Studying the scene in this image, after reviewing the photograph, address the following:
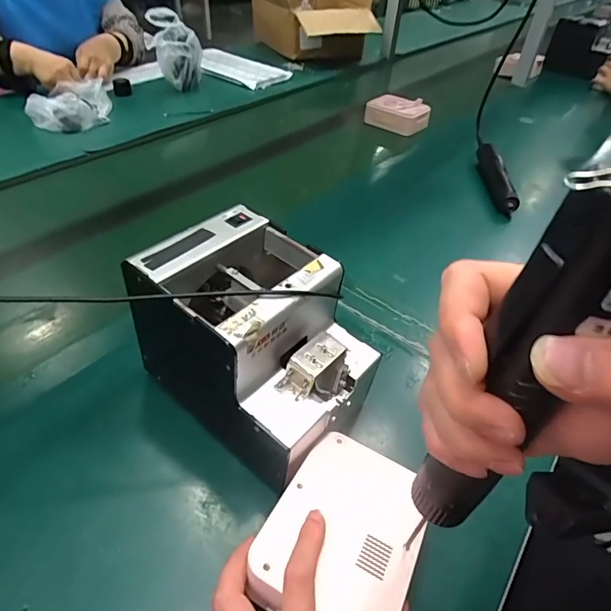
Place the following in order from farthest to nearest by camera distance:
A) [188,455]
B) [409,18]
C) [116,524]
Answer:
[409,18]
[188,455]
[116,524]

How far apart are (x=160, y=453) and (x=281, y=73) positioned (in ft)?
3.617

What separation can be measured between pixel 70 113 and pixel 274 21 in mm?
786

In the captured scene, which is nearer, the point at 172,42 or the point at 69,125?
the point at 69,125

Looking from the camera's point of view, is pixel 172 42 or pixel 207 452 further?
pixel 172 42

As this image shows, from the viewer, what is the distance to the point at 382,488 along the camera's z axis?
33.1cm

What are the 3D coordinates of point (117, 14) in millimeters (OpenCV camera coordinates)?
(-505, -783, 1179)

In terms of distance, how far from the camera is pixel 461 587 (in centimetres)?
31.8

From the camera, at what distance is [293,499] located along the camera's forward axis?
12.32 inches

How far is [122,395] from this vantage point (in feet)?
1.343

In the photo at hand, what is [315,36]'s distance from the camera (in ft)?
4.162

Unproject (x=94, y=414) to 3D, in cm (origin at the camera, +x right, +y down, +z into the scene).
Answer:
(-19.1, 9.9, 39.6)

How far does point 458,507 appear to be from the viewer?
231mm

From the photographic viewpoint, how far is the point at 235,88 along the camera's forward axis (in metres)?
1.147

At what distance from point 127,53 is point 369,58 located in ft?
2.382

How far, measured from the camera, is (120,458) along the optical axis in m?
0.375

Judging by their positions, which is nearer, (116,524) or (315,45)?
(116,524)

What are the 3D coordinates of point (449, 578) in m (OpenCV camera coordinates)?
(0.106, 0.200, 0.321)

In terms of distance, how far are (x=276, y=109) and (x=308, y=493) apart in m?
1.093

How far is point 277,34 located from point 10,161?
3.028 ft

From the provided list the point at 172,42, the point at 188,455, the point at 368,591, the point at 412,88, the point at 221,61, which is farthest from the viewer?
the point at 412,88

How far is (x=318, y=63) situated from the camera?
54.85 inches

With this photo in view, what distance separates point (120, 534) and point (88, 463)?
0.066 m
